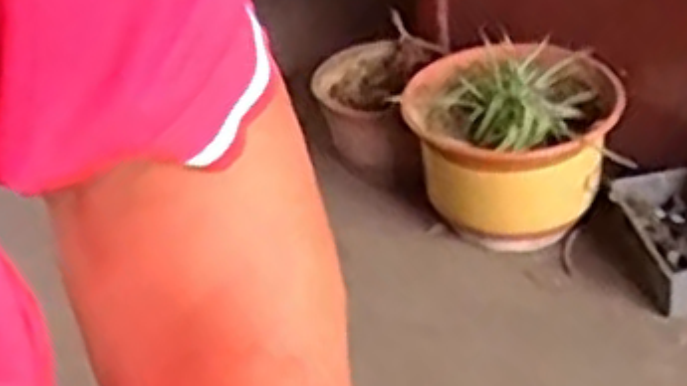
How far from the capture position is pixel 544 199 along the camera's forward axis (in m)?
1.53

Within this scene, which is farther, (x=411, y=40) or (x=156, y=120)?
(x=411, y=40)

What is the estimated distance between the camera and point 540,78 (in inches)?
62.82

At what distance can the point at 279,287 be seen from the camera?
34.1 centimetres

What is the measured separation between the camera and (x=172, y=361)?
33.1 centimetres

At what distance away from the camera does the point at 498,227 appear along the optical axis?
156.0cm

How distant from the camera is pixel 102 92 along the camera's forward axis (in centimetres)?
33.6

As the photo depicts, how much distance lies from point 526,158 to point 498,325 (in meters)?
0.21

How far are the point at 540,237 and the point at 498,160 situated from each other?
0.506 ft

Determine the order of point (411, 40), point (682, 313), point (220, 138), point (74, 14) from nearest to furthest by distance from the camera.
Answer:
point (74, 14)
point (220, 138)
point (682, 313)
point (411, 40)

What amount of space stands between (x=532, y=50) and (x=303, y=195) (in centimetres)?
128.4

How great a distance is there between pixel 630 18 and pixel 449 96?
257 mm

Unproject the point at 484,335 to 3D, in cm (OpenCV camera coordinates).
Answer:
(17.3, 17.4, 145.4)

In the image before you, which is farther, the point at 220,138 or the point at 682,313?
the point at 682,313

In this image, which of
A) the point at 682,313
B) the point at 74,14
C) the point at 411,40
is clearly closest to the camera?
the point at 74,14

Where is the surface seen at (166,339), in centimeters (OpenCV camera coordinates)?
(-5.1, 4.2, 34.0)

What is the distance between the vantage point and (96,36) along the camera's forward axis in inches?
12.92

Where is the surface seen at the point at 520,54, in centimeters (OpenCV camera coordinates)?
(24.3, -19.0, 161.8)

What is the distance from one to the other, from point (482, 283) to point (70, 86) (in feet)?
4.05

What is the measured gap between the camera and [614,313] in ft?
4.81

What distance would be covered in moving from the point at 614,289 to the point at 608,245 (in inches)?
2.28

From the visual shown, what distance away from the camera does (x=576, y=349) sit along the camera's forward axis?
1.43m
